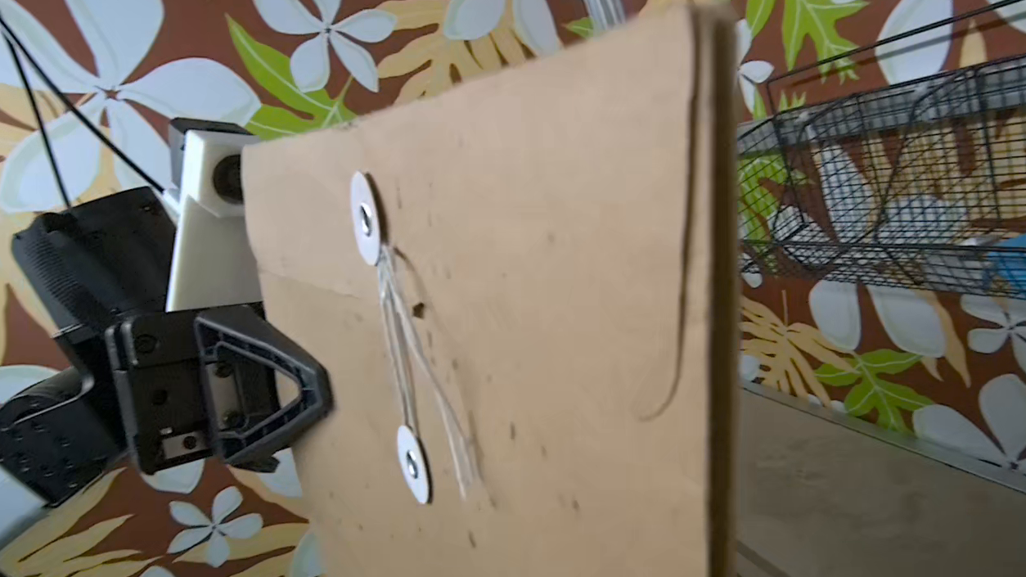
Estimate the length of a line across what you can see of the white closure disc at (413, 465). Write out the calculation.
Physical size ≈ 2.3 cm
Endpoints: (403, 426), (423, 504)
Size in pixels = √((423 − 403)² + (504 − 426)²) = 81 px
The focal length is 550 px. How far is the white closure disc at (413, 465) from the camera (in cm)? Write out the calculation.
Distance from the camera = focal length × physical size / size in pixels = 550 × 2.3 / 81 = 15.6 cm
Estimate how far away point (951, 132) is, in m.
0.50
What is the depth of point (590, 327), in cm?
8.9
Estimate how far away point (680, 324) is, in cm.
7.4
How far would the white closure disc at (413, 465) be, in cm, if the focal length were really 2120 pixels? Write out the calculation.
Distance from the camera = focal length × physical size / size in pixels = 2120 × 2.3 / 81 = 60.2 cm
